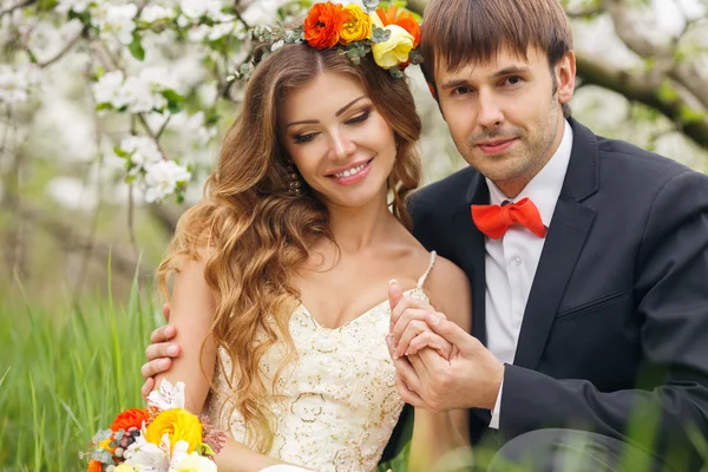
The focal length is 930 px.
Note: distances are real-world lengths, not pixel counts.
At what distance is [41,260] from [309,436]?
10.7 metres

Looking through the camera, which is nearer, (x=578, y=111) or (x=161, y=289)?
(x=161, y=289)

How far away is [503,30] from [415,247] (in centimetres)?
84

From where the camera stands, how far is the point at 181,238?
313 centimetres

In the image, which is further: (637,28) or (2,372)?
(637,28)

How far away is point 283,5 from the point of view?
3.90m

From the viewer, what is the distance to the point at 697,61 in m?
6.11

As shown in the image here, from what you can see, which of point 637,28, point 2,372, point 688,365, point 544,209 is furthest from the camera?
point 637,28

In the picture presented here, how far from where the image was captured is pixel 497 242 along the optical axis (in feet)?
9.98

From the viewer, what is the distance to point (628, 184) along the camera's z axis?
279 centimetres

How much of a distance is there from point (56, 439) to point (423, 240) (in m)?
1.51

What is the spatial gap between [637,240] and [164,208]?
235 inches

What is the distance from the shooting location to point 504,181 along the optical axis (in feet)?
9.78

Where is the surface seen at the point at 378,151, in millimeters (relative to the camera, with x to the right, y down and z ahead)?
(78, -272, 3010)

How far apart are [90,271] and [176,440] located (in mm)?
11151

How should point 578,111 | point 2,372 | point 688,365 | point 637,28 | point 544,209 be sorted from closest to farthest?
point 688,365 < point 544,209 < point 2,372 < point 637,28 < point 578,111

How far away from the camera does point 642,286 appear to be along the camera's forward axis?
2.66 m

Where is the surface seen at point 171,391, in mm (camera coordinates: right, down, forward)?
(-484, 412, 2477)

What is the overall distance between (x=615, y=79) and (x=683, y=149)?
6.57 ft

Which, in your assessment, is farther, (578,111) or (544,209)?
(578,111)

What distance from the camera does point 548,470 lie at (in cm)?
220

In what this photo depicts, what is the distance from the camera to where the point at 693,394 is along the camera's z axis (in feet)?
8.05

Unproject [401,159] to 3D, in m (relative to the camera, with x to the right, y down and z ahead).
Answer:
(0.17, -0.27, 3.29)
